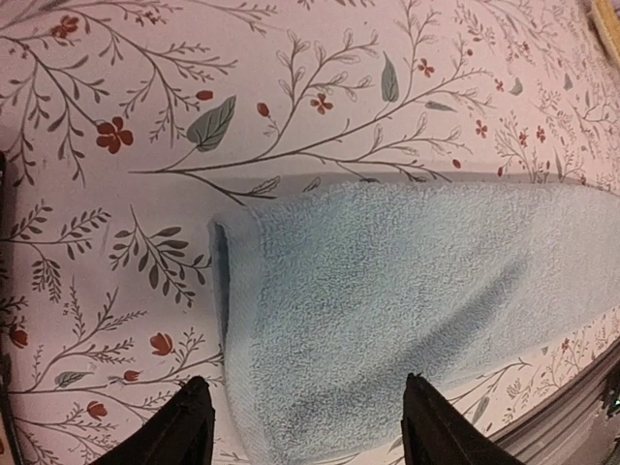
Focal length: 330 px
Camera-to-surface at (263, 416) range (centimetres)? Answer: 16.2 cm
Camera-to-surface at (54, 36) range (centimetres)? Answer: 12.1 cm
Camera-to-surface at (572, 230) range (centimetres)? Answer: 26.0 cm
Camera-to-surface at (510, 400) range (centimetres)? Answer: 23.8 cm
